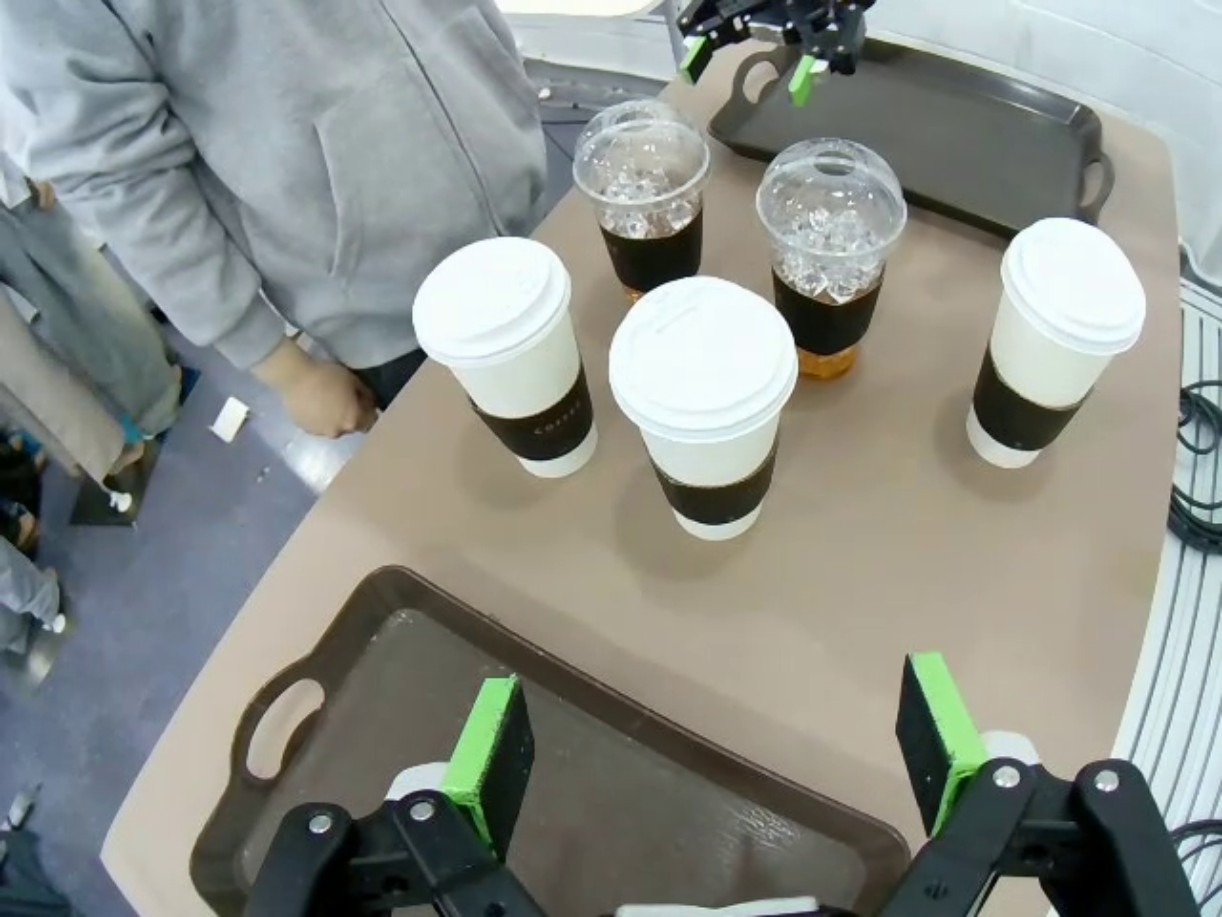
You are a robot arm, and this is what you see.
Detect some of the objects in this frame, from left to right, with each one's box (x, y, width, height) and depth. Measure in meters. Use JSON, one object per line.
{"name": "brown plastic tray", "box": [191, 567, 718, 350], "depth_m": 0.375}
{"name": "white paper coffee cup", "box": [412, 239, 186, 239], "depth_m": 0.350}
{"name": "clear plastic cup", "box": [573, 99, 137, 203], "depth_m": 0.420}
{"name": "white paper coffee cup", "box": [609, 277, 189, 264], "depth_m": 0.309}
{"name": "brown plastic tray", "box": [708, 40, 407, 197], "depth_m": 0.576}
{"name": "clear plastic cup", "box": [756, 138, 151, 240], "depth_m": 0.365}
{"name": "white paper coffee cup", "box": [966, 218, 180, 250], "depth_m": 0.292}

